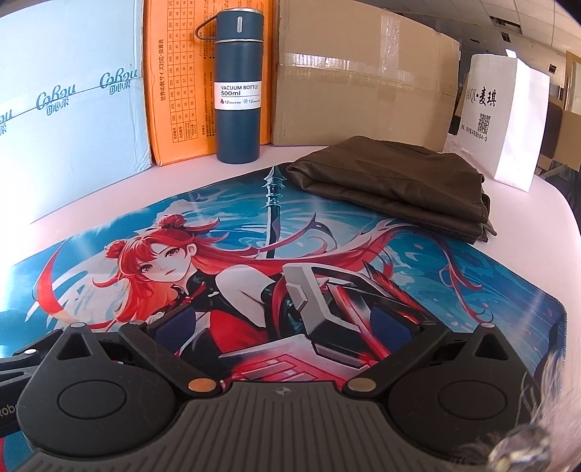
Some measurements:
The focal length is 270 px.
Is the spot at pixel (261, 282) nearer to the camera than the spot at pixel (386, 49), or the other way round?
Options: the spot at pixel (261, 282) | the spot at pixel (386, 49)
the spot at pixel (261, 282)
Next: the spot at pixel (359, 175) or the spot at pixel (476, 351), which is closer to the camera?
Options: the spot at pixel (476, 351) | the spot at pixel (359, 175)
the spot at pixel (476, 351)
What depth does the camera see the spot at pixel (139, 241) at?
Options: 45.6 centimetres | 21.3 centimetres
21.3 centimetres
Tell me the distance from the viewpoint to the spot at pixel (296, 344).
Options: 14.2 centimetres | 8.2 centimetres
14.2 centimetres
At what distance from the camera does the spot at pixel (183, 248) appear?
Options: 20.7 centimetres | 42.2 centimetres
20.7 centimetres
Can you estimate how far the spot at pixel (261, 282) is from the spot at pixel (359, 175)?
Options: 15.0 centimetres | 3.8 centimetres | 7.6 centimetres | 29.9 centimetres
15.0 centimetres
